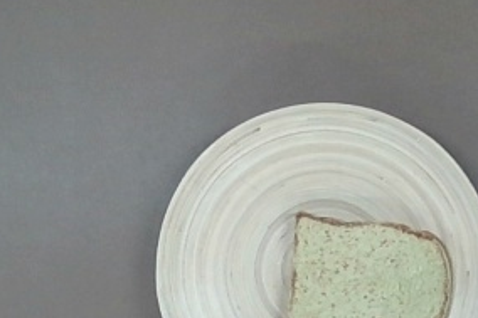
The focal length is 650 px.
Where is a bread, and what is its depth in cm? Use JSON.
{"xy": [372, 283], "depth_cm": 59.2}
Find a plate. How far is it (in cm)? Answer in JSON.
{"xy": [345, 162], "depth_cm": 59.3}
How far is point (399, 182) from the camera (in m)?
0.592
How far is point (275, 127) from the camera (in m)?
0.577
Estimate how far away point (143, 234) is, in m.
0.625
